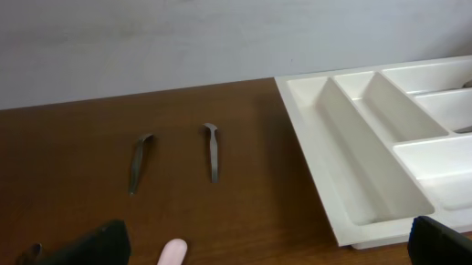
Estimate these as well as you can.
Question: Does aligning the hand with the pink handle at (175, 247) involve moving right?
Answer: No

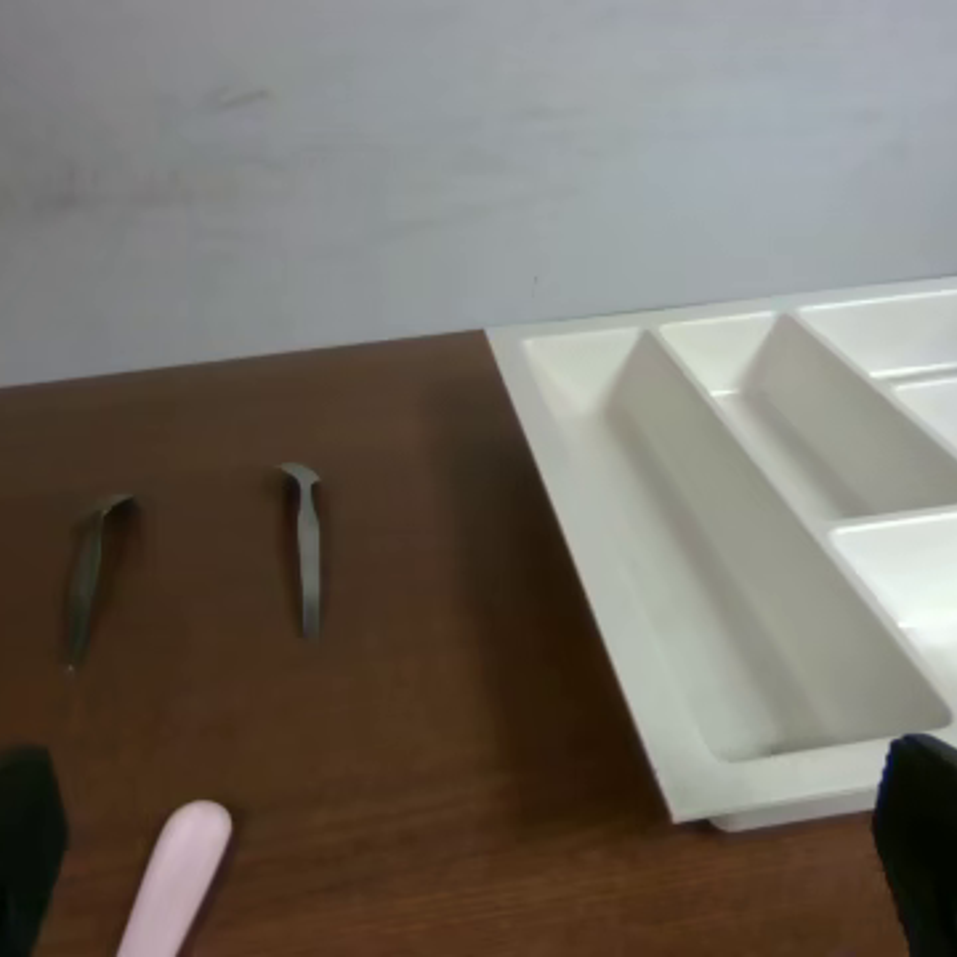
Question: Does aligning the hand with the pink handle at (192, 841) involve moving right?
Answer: No

